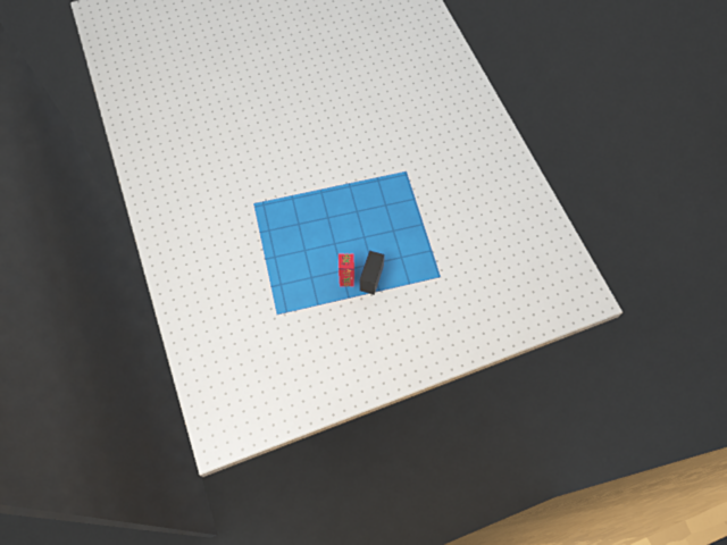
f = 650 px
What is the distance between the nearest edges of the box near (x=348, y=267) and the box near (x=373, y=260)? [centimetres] 1.2 cm.
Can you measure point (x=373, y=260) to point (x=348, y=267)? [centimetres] 6.1 cm.
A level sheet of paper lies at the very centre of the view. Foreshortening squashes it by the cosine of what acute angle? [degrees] 24 deg.
